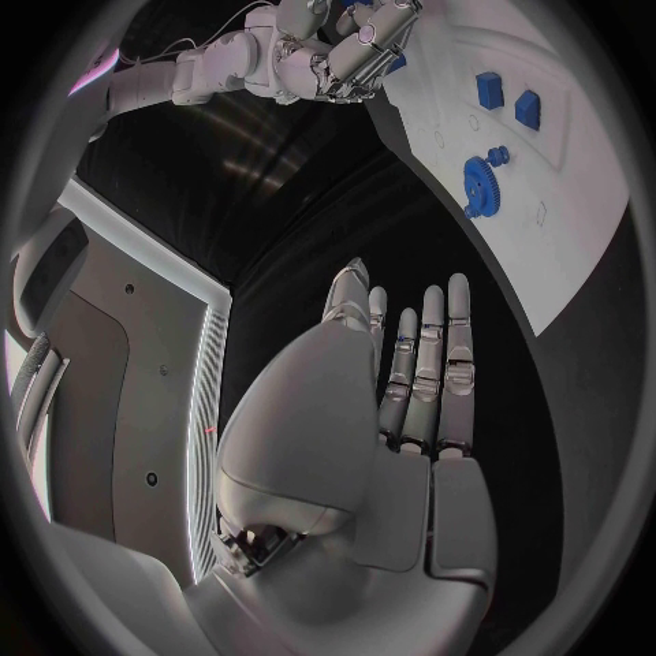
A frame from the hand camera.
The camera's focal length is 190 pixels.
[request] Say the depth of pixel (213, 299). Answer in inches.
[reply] It's about 58.0 inches away.
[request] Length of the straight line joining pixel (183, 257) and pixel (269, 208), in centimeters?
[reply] I get 95.7 centimeters.
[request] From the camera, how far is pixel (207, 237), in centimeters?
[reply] About 124.3 centimeters.
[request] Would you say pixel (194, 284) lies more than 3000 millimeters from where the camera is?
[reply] No.
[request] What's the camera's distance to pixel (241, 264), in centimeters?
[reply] 149.0 centimeters, roughly.
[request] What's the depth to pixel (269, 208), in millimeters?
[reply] That's 1162 millimeters.
